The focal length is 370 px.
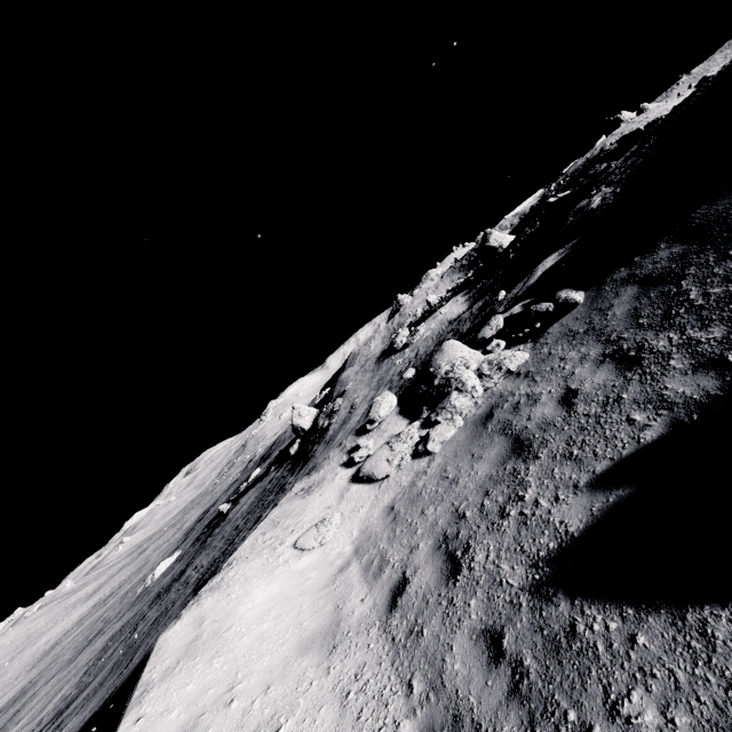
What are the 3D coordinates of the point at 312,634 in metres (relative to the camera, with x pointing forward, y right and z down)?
(5.65, -0.82, 4.14)

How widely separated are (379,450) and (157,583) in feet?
179

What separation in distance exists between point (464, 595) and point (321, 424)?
32595mm

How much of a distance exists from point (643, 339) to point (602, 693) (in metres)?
5.07

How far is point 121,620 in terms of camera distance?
148 ft

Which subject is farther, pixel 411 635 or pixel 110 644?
pixel 110 644

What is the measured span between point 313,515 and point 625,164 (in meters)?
23.7

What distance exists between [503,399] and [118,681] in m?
32.0

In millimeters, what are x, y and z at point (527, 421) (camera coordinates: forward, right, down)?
(6523, 2885, 989)

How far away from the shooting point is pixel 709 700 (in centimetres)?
234

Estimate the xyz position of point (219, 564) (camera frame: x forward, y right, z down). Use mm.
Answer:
(27266, -10949, 14783)

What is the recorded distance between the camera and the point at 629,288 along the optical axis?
7336 millimetres

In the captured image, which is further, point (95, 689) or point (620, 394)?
point (95, 689)

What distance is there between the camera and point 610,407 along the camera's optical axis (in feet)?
17.1

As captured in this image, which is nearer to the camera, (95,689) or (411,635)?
(411,635)

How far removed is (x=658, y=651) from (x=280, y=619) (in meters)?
5.56

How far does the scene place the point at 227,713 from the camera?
487cm

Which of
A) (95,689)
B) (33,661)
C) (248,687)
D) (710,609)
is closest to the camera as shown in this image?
(710,609)

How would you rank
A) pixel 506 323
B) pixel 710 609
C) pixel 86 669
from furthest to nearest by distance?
pixel 86 669
pixel 506 323
pixel 710 609

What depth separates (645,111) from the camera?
165 ft

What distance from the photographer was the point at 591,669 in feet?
9.62

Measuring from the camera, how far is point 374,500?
8.53 metres

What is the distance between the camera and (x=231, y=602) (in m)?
7.30
